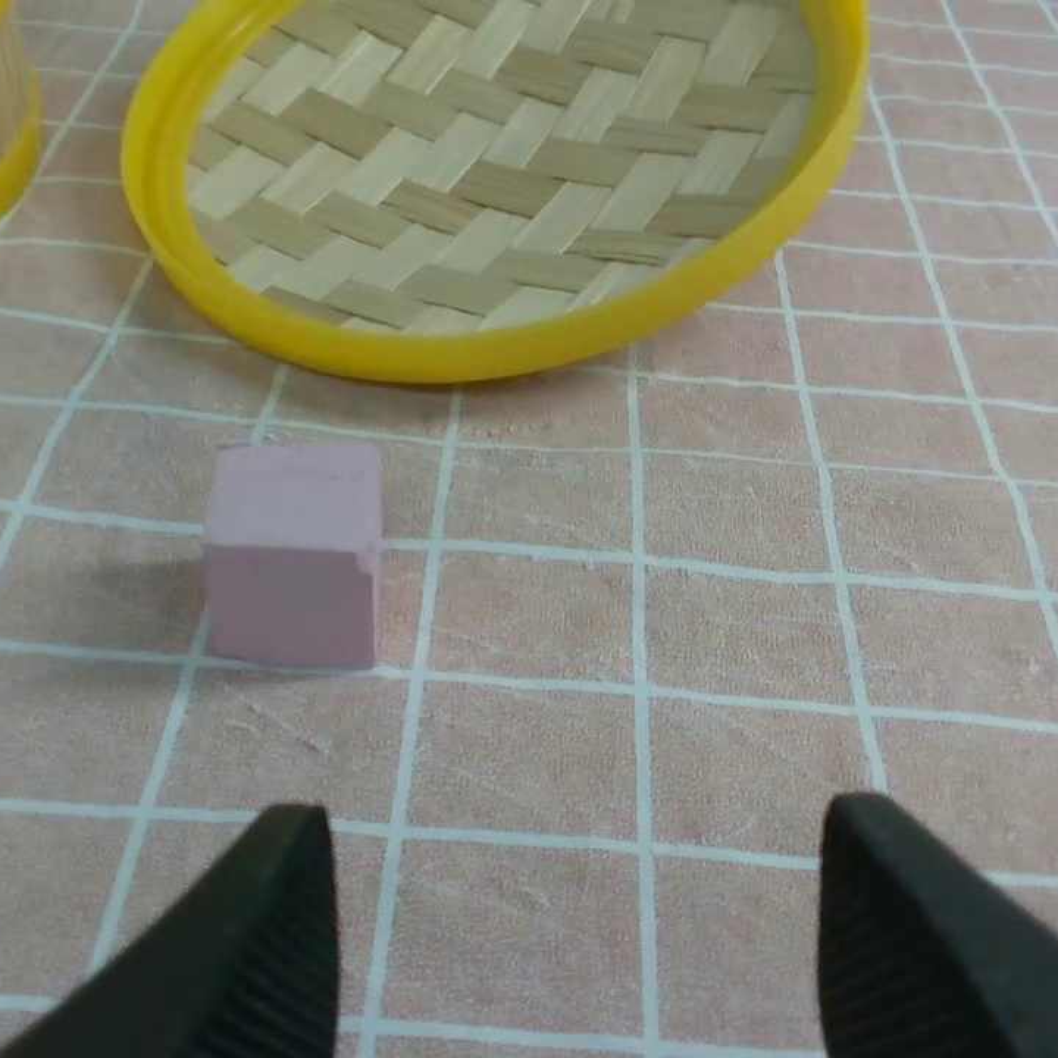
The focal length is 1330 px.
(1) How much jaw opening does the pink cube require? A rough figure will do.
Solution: Width-wise, the pink cube comes in at 35 millimetres.
